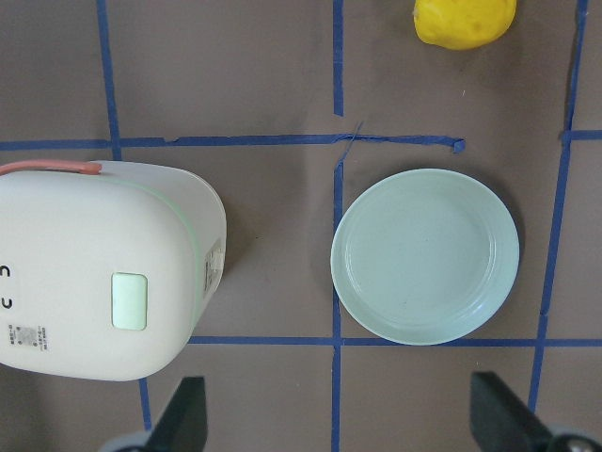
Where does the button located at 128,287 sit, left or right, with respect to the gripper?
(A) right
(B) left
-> (B)
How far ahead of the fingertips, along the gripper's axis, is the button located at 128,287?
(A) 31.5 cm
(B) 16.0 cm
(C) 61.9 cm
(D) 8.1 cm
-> (B)
